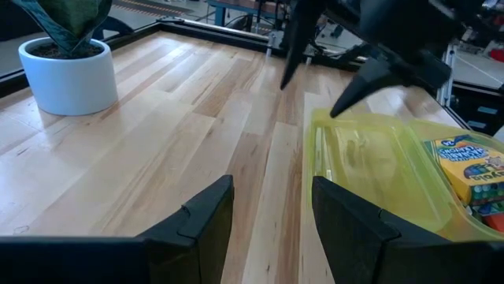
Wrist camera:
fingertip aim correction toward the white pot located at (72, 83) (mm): left by 230, up by 20
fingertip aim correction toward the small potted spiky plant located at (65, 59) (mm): left by 232, up by 48
